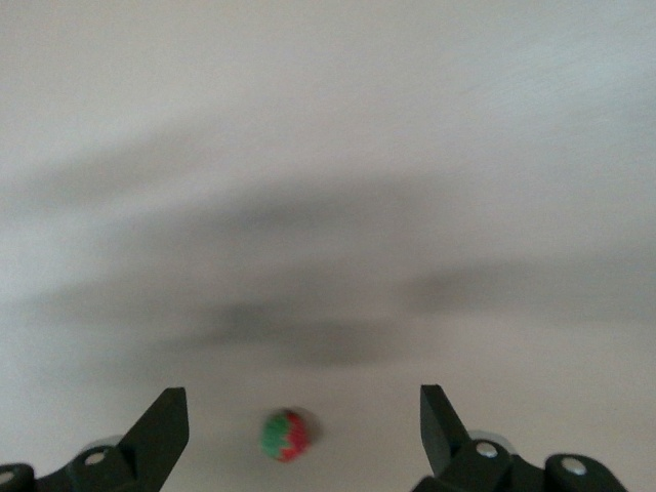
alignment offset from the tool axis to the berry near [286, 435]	0.7 in left; 3.3 in down
